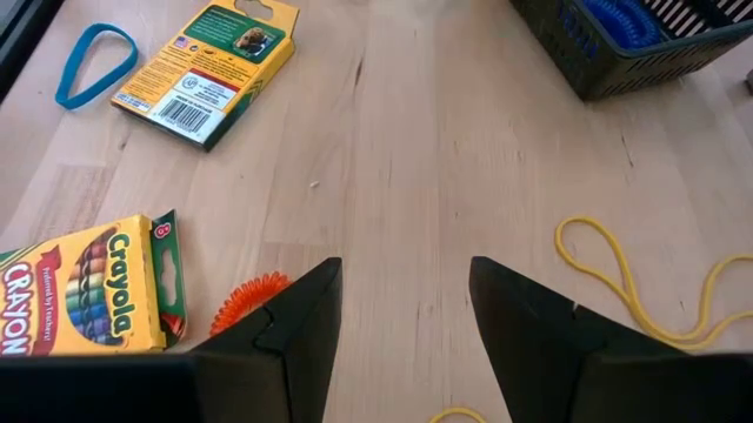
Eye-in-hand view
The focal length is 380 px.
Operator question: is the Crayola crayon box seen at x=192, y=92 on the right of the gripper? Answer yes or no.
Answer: No.
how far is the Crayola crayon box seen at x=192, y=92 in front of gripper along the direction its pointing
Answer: About 5.8 inches.
